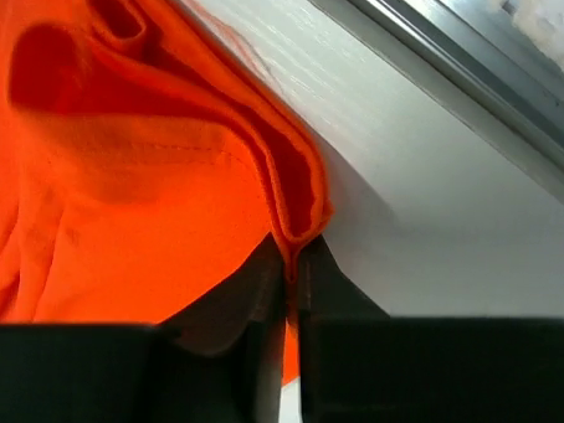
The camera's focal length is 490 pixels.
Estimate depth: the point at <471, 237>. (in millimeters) 127mm.
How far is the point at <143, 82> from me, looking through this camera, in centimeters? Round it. 15cm.
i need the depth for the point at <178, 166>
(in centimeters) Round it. 15cm.
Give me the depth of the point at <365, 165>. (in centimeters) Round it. 13cm.
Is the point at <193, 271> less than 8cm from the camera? No.
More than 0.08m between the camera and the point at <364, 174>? Yes.
